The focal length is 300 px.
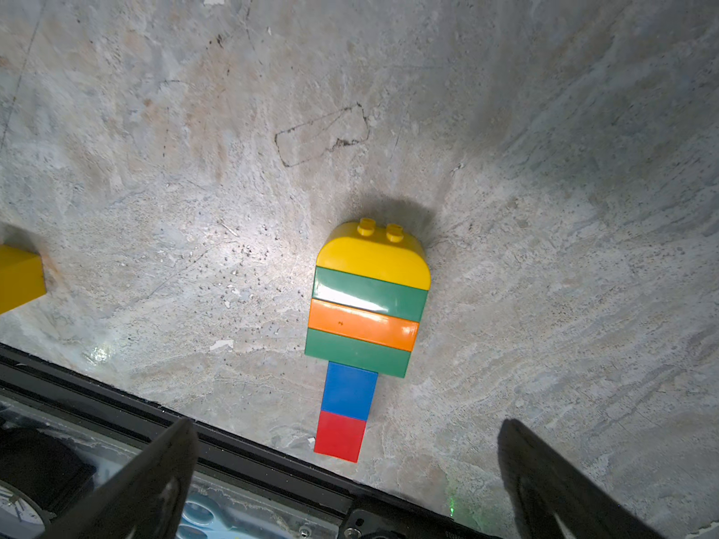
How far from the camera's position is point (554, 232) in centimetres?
18.3

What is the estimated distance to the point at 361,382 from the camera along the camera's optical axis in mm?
193

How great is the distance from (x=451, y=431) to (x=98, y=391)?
0.304 m

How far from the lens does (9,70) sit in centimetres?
17.3

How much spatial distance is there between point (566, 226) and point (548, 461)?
14.1 centimetres

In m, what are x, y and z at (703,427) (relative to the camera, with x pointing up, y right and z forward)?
(-0.101, 0.235, 0.221)

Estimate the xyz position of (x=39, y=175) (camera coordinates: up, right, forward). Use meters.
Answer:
(0.060, -0.218, 0.194)

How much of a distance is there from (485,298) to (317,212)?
0.119 m

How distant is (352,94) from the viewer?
0.165m

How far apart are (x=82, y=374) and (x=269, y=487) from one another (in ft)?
0.635

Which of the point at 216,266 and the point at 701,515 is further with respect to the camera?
the point at 701,515

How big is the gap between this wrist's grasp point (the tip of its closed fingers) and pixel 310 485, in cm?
22.7

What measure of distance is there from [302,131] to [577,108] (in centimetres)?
14.5

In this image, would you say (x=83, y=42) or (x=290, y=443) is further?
(x=290, y=443)

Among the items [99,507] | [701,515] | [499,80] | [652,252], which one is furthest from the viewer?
[701,515]

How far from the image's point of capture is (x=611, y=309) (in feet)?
0.645

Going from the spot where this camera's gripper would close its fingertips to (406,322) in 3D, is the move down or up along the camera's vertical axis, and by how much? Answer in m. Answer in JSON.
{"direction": "up", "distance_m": 0.022}

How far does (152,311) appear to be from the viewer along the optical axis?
226 mm

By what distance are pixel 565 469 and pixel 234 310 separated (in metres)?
0.201

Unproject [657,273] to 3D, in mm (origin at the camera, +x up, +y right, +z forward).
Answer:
(-2, 173, 187)

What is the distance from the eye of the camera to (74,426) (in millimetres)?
274

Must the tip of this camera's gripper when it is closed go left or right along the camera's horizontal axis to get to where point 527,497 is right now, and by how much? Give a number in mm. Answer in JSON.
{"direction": "right", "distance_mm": 51}

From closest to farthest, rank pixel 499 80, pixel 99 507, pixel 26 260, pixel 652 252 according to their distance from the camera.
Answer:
pixel 99 507 < pixel 499 80 < pixel 652 252 < pixel 26 260

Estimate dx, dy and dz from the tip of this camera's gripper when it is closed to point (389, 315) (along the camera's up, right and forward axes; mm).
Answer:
(25, 22, 80)

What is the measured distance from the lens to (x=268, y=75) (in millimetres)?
164

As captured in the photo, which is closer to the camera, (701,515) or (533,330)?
(533,330)

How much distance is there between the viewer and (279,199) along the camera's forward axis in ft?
0.617
